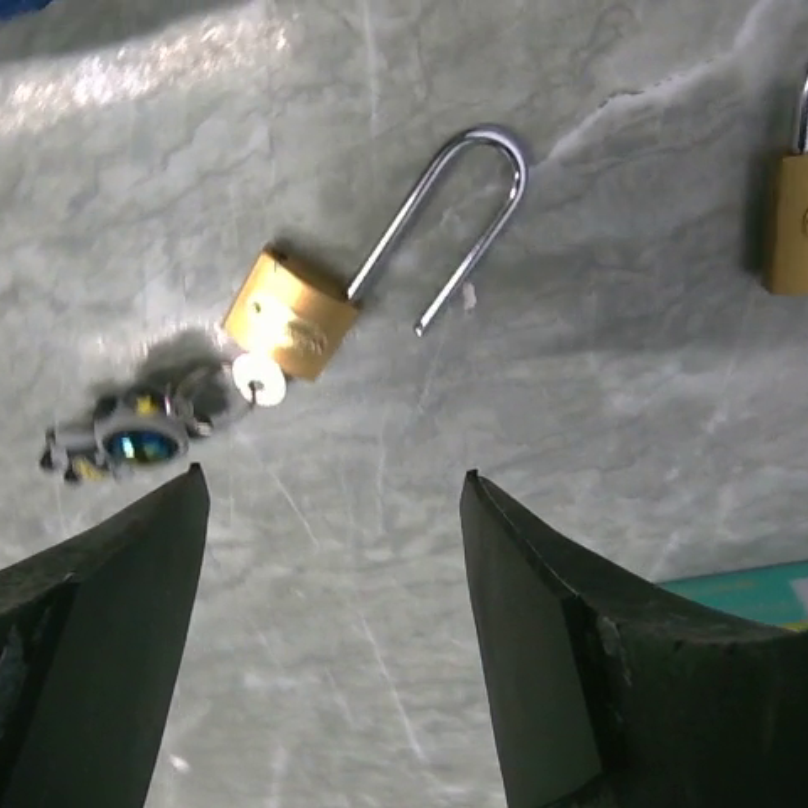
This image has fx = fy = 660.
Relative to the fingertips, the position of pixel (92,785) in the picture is lower.
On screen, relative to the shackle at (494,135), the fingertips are lower.
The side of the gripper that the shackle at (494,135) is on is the right.
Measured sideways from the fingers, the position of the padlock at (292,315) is 1.1 centimetres to the left.
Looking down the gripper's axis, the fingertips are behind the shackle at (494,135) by 6.3 centimetres.
